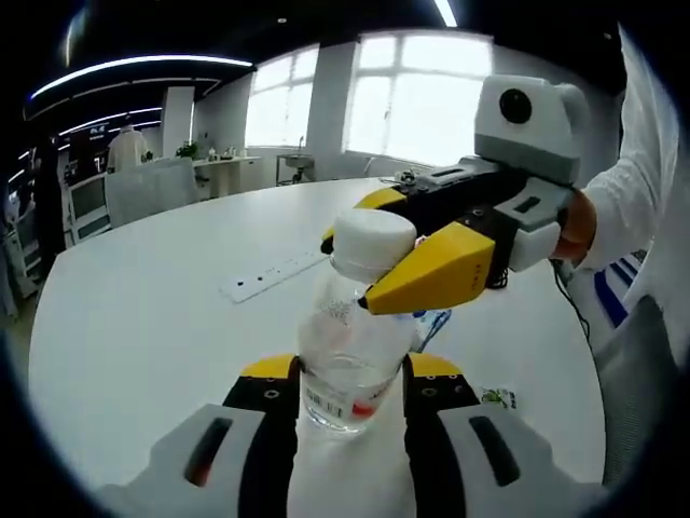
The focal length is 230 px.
What depth does the camera see the point at (510, 219) at? -> 8 cm.
Tell me how far into the scene the point at (377, 416) sits, measured from the camera. -> 17 cm.
Where along the depth axis is the point at (474, 230), counting from the camera? -> 8 cm.
How much distance lies between the point at (494, 250) and the point at (377, 416), point to point? -> 18 cm.
